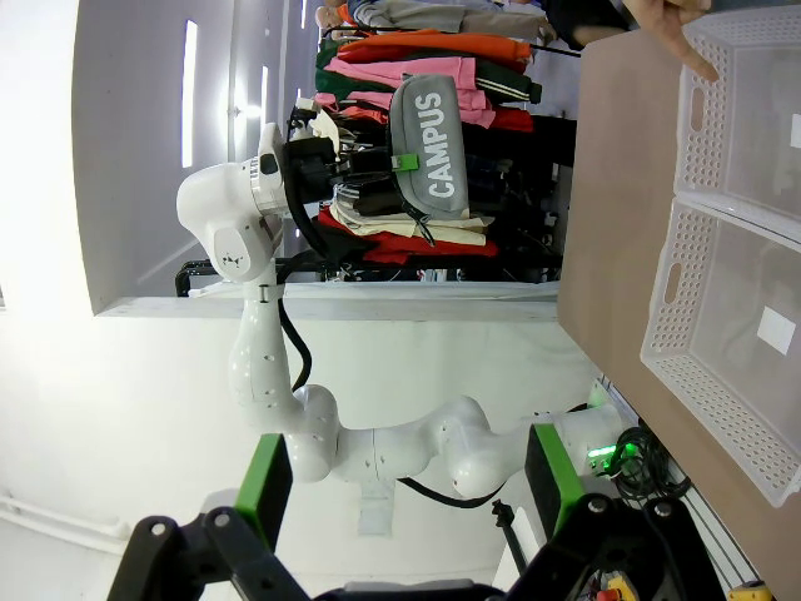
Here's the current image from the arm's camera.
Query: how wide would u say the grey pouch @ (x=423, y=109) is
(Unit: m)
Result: About 0.097 meters across.
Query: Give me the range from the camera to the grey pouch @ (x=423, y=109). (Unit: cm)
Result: Depth: 58.9 centimeters.
